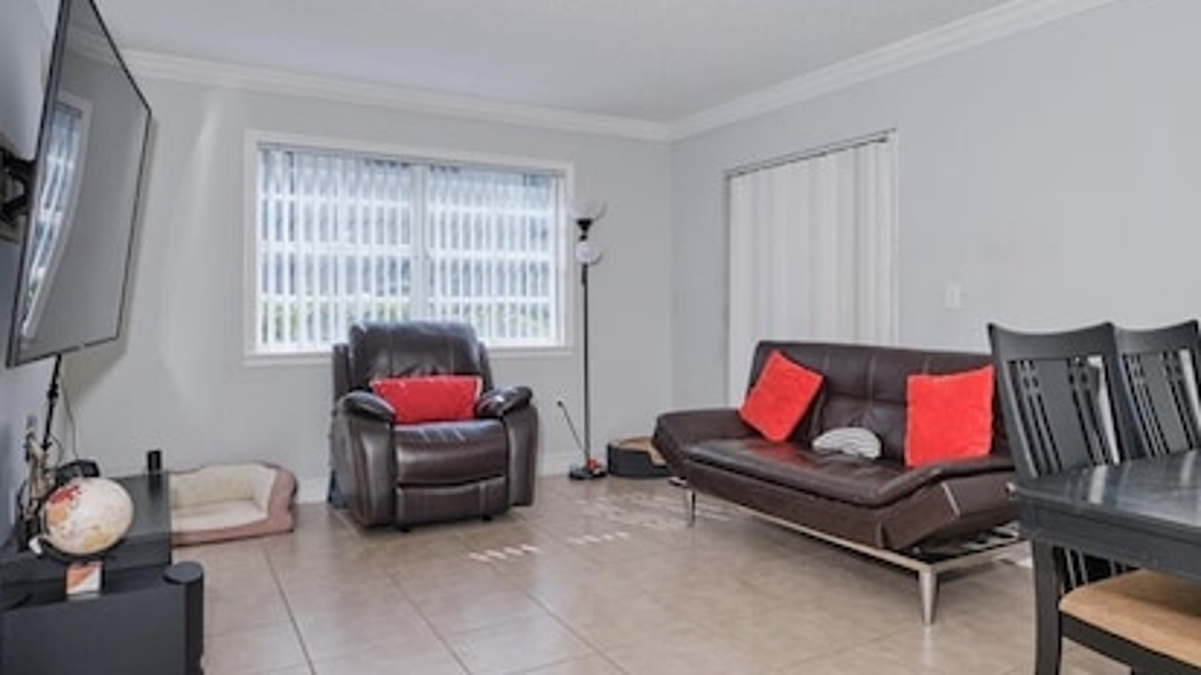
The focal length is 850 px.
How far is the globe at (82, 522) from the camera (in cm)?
228.7
